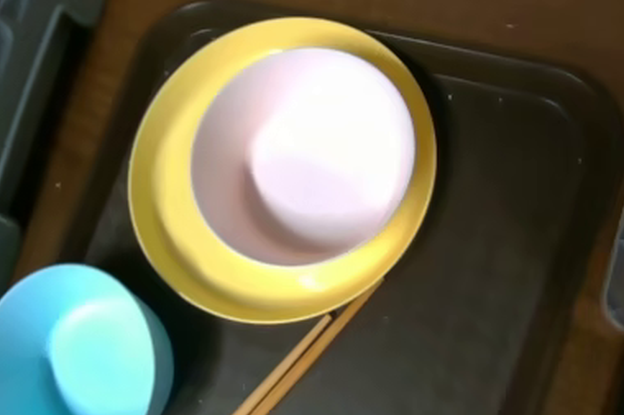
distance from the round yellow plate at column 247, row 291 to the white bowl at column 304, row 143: 9 cm
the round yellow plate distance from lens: 32 cm
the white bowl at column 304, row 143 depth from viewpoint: 32 cm
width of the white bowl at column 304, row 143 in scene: 12 cm
